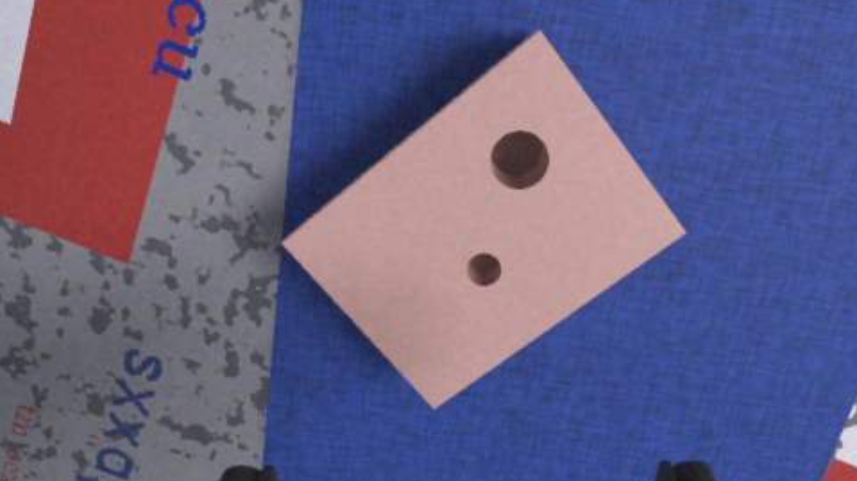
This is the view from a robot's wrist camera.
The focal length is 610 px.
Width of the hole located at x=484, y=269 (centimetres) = 1.2 cm
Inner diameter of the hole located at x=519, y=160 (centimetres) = 1.9 cm
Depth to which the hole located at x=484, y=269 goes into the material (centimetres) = 1.4 cm
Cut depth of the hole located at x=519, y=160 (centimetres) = 2.6 cm
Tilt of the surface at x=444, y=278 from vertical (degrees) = 90 deg
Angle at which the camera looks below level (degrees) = 73 deg
